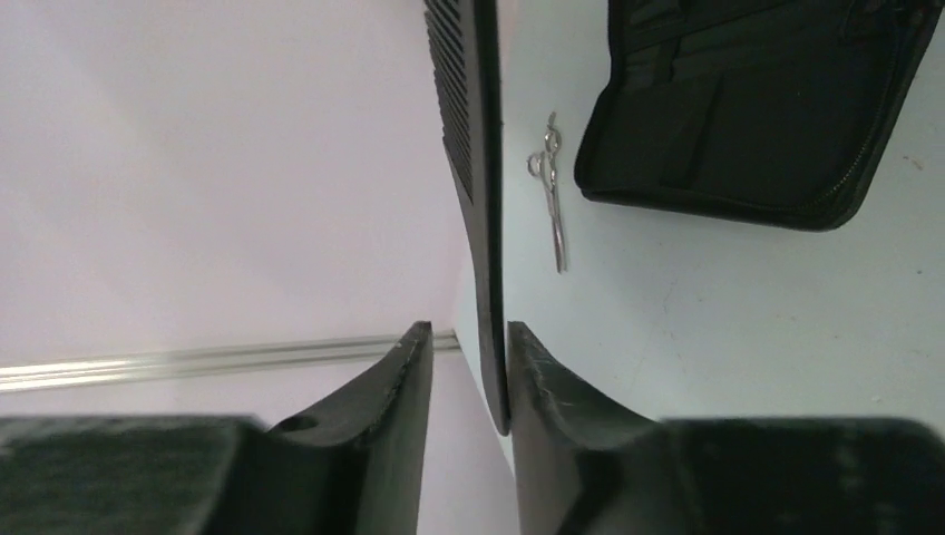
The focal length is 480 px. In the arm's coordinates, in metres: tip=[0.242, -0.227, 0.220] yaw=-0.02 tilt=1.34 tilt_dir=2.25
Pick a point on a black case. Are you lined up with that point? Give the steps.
Black case: at (746, 110)
Where the gripper would land if it went straight down: (892, 302)
Gap right in the picture ≈ -0.061 m
Gap up in the picture ≈ 0.103 m
Picture right, in the arm's axes = (cos(yaw), sin(yaw)) = (cos(-0.02), sin(-0.02)) = (1.000, -0.020)
Picture up, in the arm's axes = (-sin(yaw), cos(yaw)) = (0.020, 1.000)
Move = gap right * picture right + gap up * picture up = -0.061 * (1.000, -0.020) + 0.103 * (0.020, 1.000) = (-0.059, 0.104) m
Target = tip + move = (0.242, -0.227) + (-0.059, 0.104) = (0.183, -0.123) m
Length of the move = sqrt((-0.059)^2 + 0.104^2) = 0.120 m
Lined up (within 0.02 m)? 0.120 >= 0.02, so no
